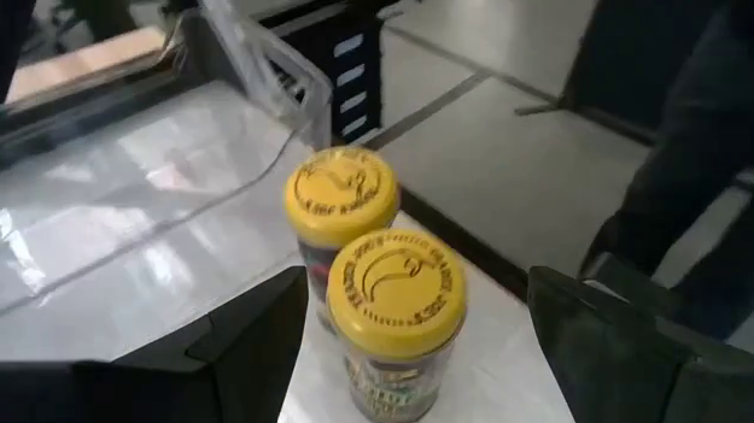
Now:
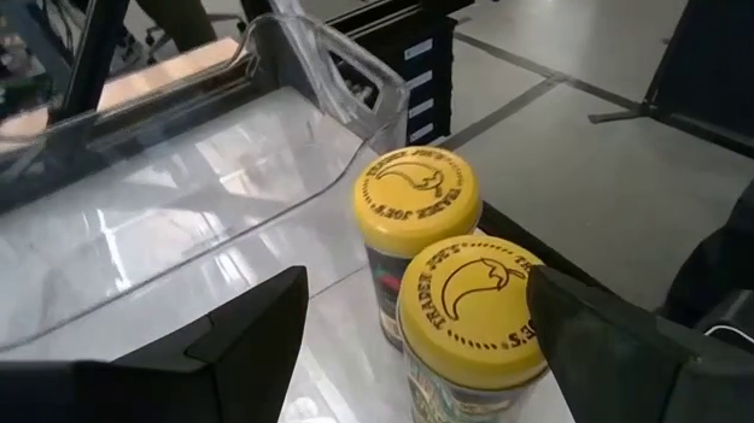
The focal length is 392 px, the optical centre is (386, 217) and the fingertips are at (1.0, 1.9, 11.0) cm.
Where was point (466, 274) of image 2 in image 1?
[385, 262]
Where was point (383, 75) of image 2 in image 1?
[310, 73]
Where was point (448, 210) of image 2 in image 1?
[368, 206]
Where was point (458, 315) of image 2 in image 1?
[374, 297]
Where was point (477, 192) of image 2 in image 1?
[393, 190]
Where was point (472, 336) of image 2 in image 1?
[384, 315]
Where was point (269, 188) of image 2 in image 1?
[201, 181]
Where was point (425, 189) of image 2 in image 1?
[348, 188]
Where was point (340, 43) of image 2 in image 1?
[268, 42]
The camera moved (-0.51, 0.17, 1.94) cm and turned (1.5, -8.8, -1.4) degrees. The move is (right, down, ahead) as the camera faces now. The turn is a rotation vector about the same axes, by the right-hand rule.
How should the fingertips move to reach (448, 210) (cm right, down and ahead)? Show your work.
Match in image 1: (368, 206)
Lens distortion: small
Corrected for the turn = (368, 206) rotated by (-1.5, 8.8, 1.4) degrees = (429, 217)
Shift in x = 429 - 448 = -19 px
Pixels from centre = 429 - 386 = 43 px
Depth = (focal length · move right - pixels from centre · move ahead) / shift = (392 · (-0.51) - 43 · 1.94) / (-19) = (-199.92 - 83.42) / (-19) = -283.34 / (-19) = 14.9 cm
Right of the camera = (x - centre x) · depth / focal length = (448 - 386) · 14.9 / 392 = 2.4 cm
Down from the camera = (y - centre y) · depth / focal length = (210 - 217) · 14.9 / 392 = -0.3 cm
Offset = (right, down, depth) - fingertips = (2.4, -0.3, 14.9) - (1.0, 1.9, 11.0) = (1.4, -2.2, 3.9) cm
Is that point where the fingertips would close? no
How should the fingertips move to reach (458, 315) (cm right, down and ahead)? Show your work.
Match in image 1: (374, 297)
Lens distortion: small
Corrected for the turn = (374, 297) rotated by (-1.5, 8.8, 1.4) degrees = (432, 309)
Shift in x = 432 - 458 = -26 px
Pixels from centre = 432 - 386 = 46 px
Depth = (focal length · move right - pixels from centre · move ahead) / shift = (392 · (-0.51) - 46 · 1.94) / (-26) = (-199.92 - 89.24) / (-26) = -289.16 / (-26) = 11.1 cm
Right of the camera = (x - centre x) · depth / focal length = (458 - 386) · 11.1 / 392 = 2.0 cm
Down from the camera = (y - centre y) · depth / focal length = (315 - 217) · 11.1 / 392 = 2.8 cm
Offset = (right, down, depth) - fingertips = (2.0, 2.8, 11.1) - (1.0, 1.9, 11.0) = (1.0, 0.9, 0.1) cm
Is that point where the fingertips would close? yes
